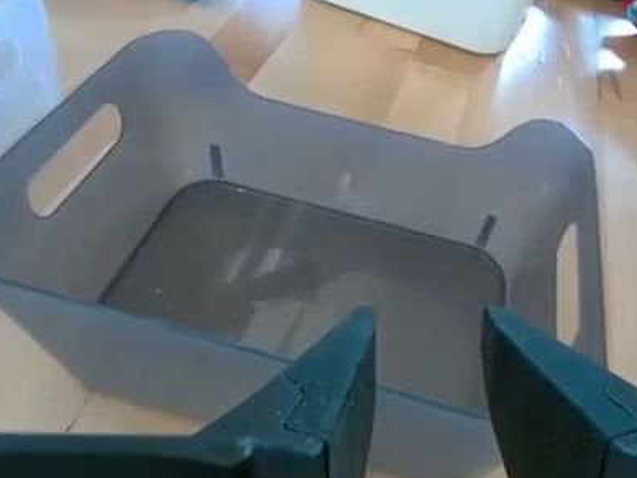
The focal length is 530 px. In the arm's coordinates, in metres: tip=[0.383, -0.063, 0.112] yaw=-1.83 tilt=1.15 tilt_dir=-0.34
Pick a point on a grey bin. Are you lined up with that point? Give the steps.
Grey bin: pixel (339, 245)
Going straight down, the gripper lands at: (393, 409)
Gap right in the image ≈ -0.012 m
Gap up in the image ≈ 0.123 m
Image right, in the arm's axes = (cos(yaw), sin(yaw)) = (cos(-1.83), sin(-1.83)) = (-0.256, -0.967)
Image up, in the arm's axes = (-sin(yaw), cos(yaw)) = (0.967, -0.256)
Move = gap right × image right + gap up × image up = -0.012 × (-0.256, -0.967) + 0.123 × (0.967, -0.256) = (0.122, -0.020) m
Goal = tip + move = (0.383, -0.063) + (0.122, -0.020) = (0.505, -0.083) m
Length of the move = √(0.122² + (-0.020)²) = 0.124 m
Lined up (within 0.02 m)? 0.124 ≥ 0.02, so no
